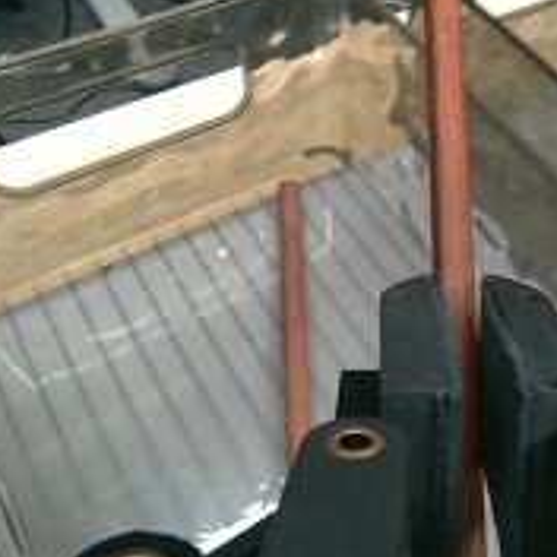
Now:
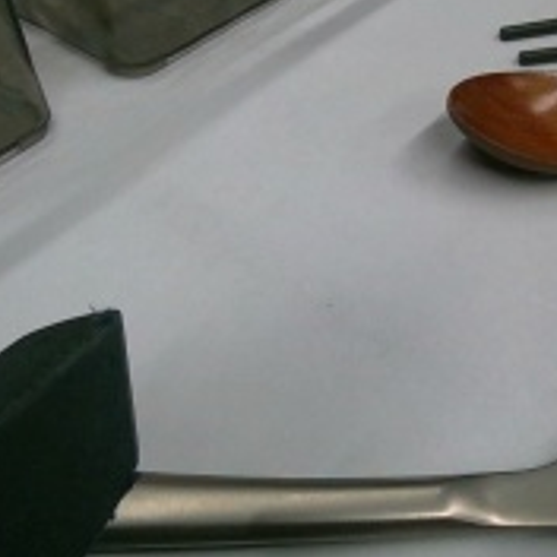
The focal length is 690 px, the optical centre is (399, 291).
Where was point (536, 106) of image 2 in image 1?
out of view
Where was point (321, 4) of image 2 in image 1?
out of view
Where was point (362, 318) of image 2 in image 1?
out of view
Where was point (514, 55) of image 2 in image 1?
out of view
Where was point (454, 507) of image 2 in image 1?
out of view
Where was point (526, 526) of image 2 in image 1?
out of view
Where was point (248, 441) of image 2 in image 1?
out of view
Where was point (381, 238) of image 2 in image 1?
out of view
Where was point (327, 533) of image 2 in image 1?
out of view
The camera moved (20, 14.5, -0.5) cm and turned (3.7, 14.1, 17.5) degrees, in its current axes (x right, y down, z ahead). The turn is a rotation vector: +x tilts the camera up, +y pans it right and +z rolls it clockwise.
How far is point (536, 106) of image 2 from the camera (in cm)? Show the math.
Match in image 1: out of view, so can't triangulate
Estimated depth ≈ 19.7 cm
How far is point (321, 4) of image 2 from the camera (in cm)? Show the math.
Match in image 1: out of view, so can't triangulate
Estimated depth ≈ 24.5 cm
